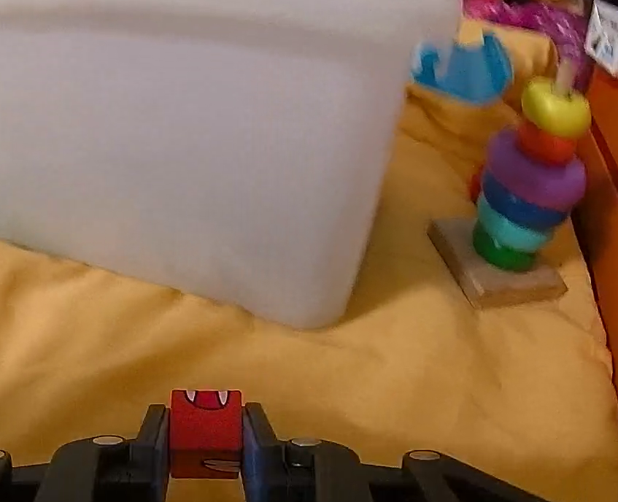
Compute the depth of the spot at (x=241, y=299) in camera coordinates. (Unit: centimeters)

About 21.9 centimeters.

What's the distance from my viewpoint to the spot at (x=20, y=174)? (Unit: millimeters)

About 204 millimeters.

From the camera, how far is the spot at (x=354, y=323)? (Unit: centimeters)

About 22.3 centimeters.

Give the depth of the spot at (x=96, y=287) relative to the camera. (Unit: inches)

About 8.6 inches.

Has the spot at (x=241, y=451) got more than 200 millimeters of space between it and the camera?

No.

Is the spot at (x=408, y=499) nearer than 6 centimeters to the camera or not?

No.

